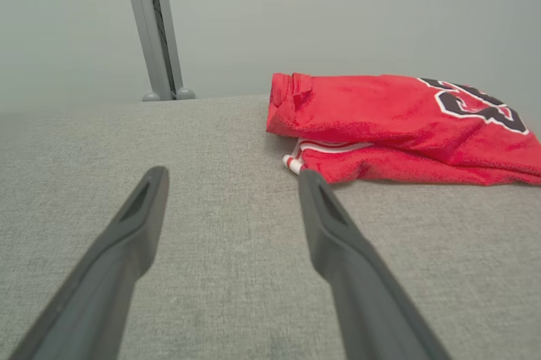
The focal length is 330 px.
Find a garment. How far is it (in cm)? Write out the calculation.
Location: (388, 126)
Endpoints: (267, 126), (531, 132)
Size in the image = sqrt((531 - 267)^2 + (132 - 126)^2) = 264 px
Physical size ≈ 21.0 cm
Depth = focal length * physical size / size in the image = 330 * 21.0 / 264 = 26.2 cm
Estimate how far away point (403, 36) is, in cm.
61.5
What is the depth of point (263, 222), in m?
0.21
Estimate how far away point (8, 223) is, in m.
0.23
